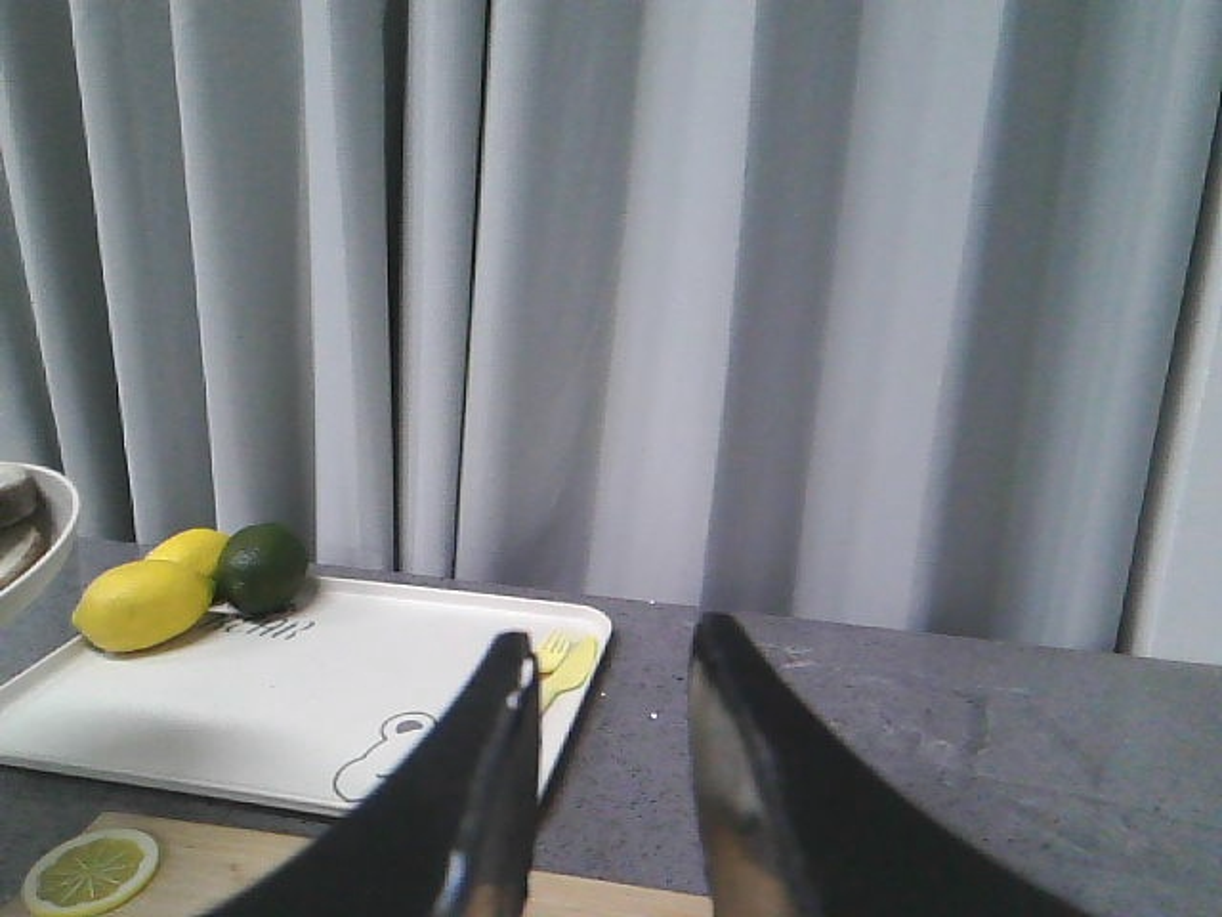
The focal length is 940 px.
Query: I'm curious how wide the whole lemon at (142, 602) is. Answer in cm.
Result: 5.9cm
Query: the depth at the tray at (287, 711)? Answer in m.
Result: 0.611m
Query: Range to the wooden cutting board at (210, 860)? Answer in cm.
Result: 46.8cm
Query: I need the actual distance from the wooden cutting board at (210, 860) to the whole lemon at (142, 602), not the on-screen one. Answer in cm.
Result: 25.0cm
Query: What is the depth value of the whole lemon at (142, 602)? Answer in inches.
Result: 26.0in
